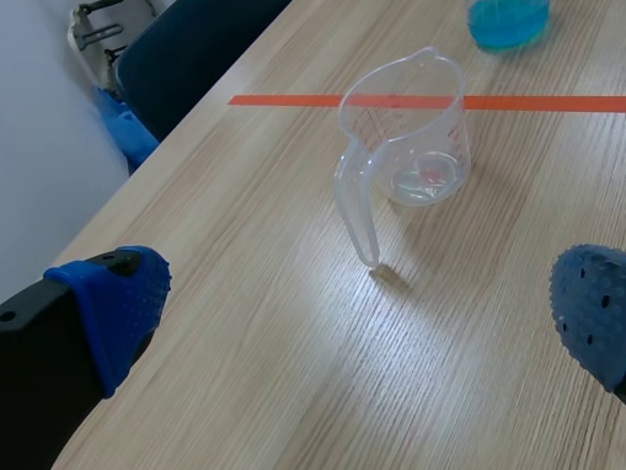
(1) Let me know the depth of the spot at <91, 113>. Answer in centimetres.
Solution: 201.9cm
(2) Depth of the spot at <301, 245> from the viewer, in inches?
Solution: 16.4in
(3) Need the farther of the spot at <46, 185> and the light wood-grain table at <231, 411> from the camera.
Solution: the spot at <46, 185>
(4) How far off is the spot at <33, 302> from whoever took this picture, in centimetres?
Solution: 7.9cm
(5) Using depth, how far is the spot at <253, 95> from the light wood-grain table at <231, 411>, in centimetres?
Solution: 42.4cm
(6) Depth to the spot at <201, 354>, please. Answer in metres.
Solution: 0.385m
